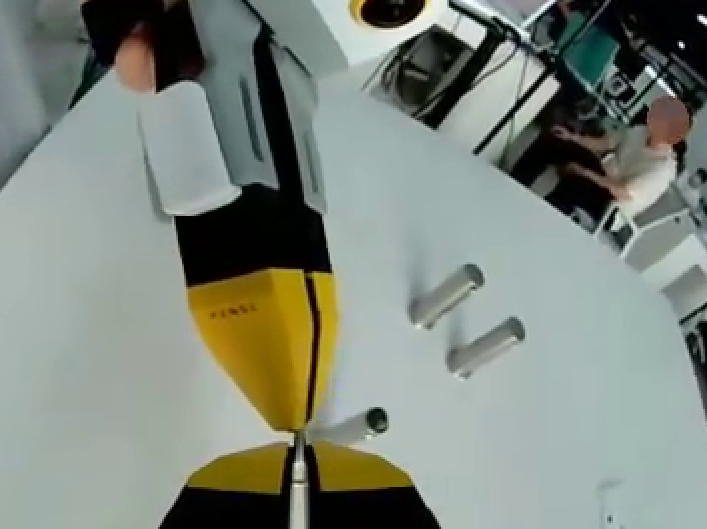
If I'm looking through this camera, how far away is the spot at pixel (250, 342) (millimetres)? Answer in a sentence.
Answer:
The camera is separated from the spot at pixel (250, 342) by 101 mm.
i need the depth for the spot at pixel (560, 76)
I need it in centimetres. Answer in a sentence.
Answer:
The distance between the lens and the spot at pixel (560, 76) is 172.7 cm.
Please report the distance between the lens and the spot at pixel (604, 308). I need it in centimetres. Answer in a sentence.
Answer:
In camera coordinates, the spot at pixel (604, 308) has a depth of 55.2 cm.
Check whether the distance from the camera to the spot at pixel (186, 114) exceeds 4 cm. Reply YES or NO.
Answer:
YES
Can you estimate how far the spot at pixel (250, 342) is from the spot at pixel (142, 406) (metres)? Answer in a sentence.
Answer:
The spot at pixel (142, 406) and the spot at pixel (250, 342) sit about 0.130 m from each other.
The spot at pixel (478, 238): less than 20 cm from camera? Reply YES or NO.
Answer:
NO
